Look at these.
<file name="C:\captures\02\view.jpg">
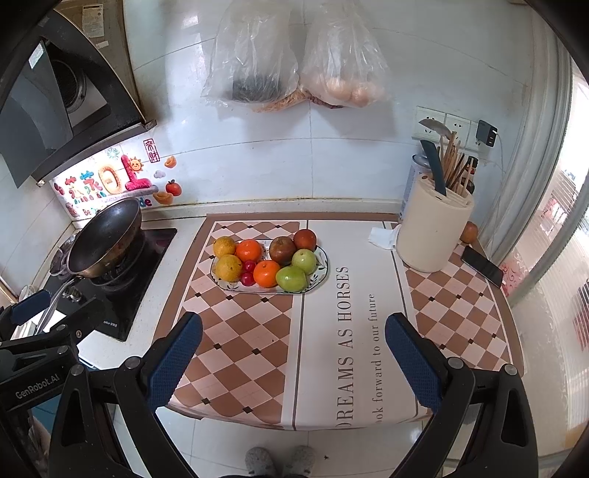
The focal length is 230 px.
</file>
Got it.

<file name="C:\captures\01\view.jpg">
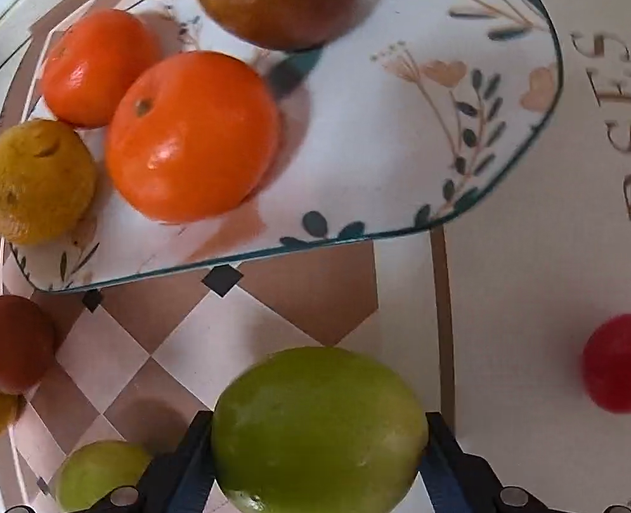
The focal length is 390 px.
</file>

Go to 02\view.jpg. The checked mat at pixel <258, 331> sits 44 cm from the camera.
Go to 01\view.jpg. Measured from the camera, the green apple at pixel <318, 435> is 8 cm away.
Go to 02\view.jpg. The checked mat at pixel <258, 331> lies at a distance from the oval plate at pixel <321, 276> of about 18 cm.
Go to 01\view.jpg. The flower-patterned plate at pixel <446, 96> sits 13 cm from the camera.
